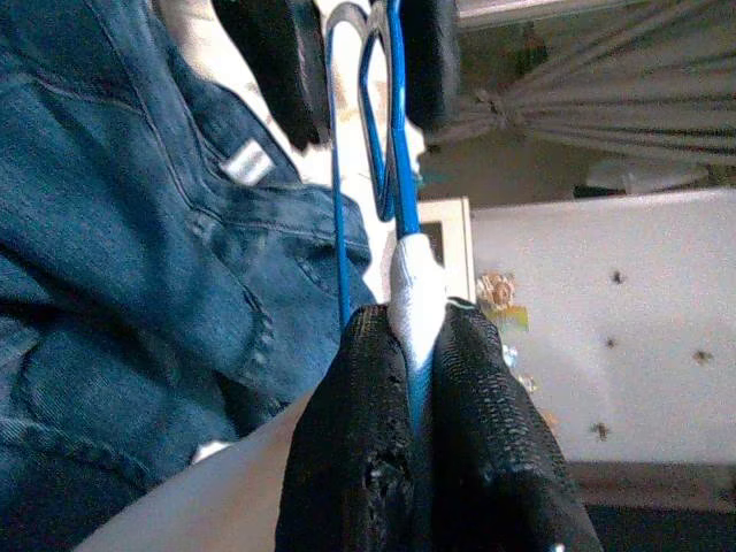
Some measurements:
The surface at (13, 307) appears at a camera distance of 5.6in.
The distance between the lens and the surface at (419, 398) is 2.8in.
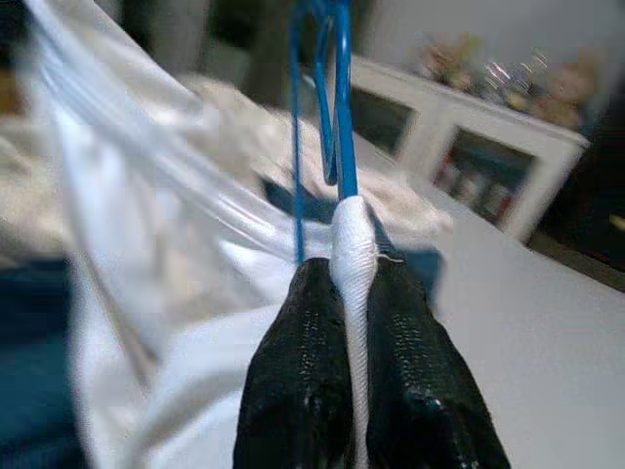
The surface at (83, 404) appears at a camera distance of 6.5in.
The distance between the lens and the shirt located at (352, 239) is 3.3in.
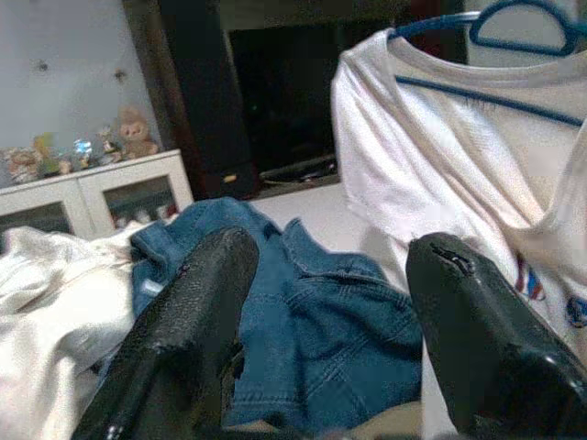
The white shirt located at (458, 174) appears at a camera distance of 13.6in.
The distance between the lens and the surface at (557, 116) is 11.6in.
